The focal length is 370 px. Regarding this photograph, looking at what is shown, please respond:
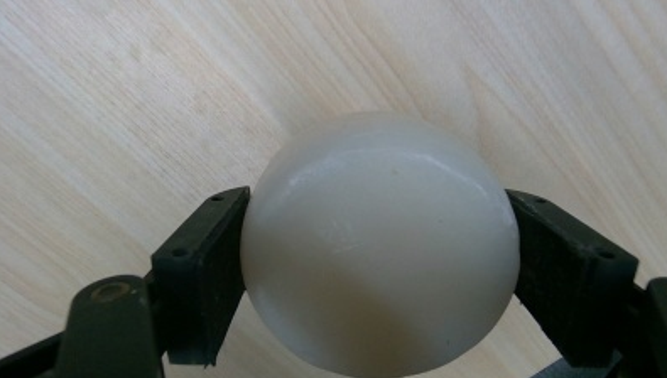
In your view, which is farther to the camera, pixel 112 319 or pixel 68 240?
pixel 68 240

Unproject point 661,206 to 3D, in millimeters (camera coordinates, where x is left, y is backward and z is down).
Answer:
(-140, -153, 8)

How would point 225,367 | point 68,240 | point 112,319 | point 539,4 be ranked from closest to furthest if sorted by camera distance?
point 112,319 < point 539,4 < point 68,240 < point 225,367

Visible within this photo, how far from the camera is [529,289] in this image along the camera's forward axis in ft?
0.27

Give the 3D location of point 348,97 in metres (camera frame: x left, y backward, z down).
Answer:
(-0.006, -0.142, -0.035)

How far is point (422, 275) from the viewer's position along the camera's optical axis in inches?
2.86

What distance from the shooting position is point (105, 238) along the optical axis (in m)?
0.16

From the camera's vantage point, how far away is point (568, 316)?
68mm

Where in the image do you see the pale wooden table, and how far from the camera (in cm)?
(112, 88), 14.2 cm

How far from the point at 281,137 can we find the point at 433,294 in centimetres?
9.4

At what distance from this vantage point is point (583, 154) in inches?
5.78

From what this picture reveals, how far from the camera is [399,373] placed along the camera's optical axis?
0.08 metres

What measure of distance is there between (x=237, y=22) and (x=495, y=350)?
0.19 meters

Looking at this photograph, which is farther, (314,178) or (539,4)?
(539,4)

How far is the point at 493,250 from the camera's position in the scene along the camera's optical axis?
0.07 m

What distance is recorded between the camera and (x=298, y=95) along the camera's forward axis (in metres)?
0.14

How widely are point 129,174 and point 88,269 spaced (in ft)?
0.17
